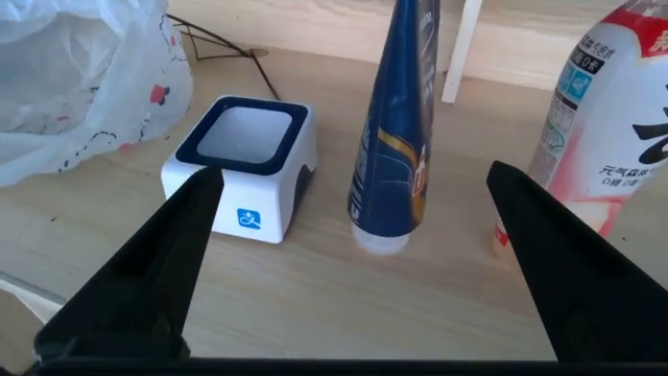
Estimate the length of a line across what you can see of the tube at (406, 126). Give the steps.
Physical size: about 3.8 cm
Opposite edges: (364, 121), (432, 130)
Size in the image = sqrt((432 - 364)^2 + (130 - 121)^2) = 69 px
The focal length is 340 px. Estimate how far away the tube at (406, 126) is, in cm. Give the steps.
Depth = focal length * physical size / size in the image = 340 * 3.8 / 69 = 18.7 cm
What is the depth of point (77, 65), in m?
0.509
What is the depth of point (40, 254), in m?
0.270
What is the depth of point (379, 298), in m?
0.243
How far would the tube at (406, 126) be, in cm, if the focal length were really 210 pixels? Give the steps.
Depth = focal length * physical size / size in the image = 210 * 3.8 / 69 = 11.6 cm
